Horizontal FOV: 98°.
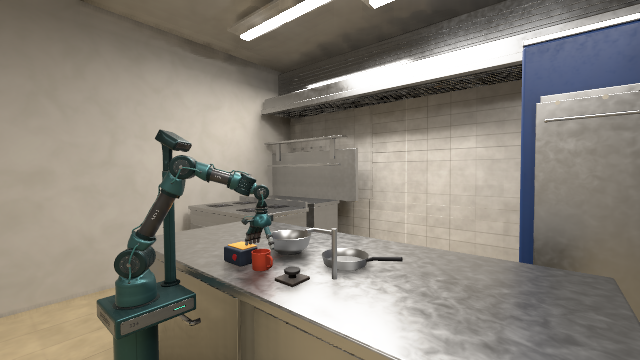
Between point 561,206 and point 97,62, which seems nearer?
point 561,206

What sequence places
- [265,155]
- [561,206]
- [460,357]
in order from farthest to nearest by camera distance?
[265,155], [561,206], [460,357]

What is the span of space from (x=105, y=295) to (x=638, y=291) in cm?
444.2

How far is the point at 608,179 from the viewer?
152.9 centimetres

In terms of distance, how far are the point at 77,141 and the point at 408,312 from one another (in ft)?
12.246

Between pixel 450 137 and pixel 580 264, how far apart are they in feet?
7.641

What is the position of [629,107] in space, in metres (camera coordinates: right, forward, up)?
(1.628, 1.472, 0.381)

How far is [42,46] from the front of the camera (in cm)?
283.6

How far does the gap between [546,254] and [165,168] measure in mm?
2229

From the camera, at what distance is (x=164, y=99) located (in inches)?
147.14

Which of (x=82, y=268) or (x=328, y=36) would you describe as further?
(x=328, y=36)

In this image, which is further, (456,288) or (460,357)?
(456,288)

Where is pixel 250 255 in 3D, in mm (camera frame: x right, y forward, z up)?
(-354, 1424, -384)

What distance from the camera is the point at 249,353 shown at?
1.249 metres

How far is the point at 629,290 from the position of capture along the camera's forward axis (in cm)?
149.1

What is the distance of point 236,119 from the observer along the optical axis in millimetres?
4596

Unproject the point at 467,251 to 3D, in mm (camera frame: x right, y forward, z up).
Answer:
(1893, 3590, -917)

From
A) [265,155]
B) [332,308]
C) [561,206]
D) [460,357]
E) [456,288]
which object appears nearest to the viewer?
[460,357]

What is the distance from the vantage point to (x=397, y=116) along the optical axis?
4136 millimetres

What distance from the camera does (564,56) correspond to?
164.3 cm

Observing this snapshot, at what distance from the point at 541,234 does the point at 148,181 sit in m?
4.049

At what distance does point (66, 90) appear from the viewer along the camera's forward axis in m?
2.982

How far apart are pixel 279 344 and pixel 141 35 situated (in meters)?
4.034
